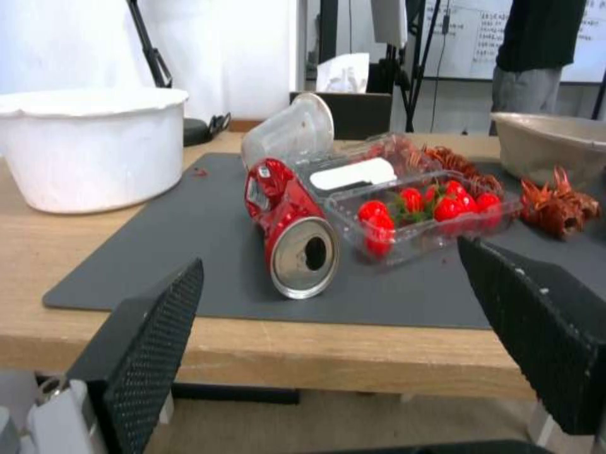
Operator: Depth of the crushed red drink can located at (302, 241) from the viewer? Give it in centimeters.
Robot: 22.5 cm.
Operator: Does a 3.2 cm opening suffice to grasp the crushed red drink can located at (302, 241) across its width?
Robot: No.
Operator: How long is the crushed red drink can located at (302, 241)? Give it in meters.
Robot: 0.133 m.
